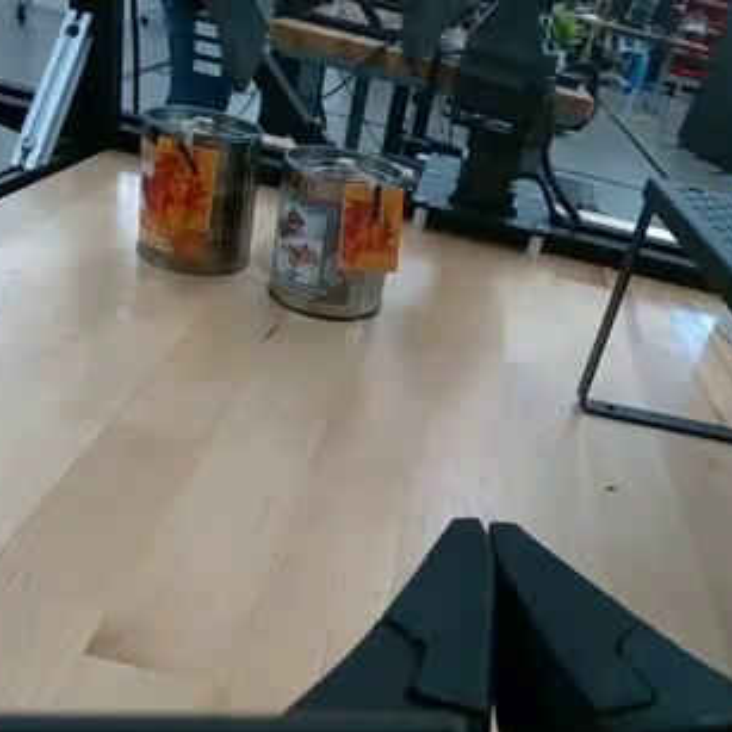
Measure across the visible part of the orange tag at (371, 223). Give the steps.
Physical size ≈ 4.9 cm
Edges: (369, 271), (373, 187)
Apparent size = sqrt((373 - 369)^2 + (271 - 187)^2) = 84 px
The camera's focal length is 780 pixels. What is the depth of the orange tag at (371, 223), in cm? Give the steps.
Distance = focal length * physical size / apparent size = 780 * 4.9 / 84 = 45.5 cm
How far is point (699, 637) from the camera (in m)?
0.32
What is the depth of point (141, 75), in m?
0.67
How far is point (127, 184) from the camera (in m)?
0.61
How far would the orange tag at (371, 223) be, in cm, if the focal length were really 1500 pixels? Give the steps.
Distance = focal length * physical size / apparent size = 1500 * 4.9 / 84 = 87.5 cm
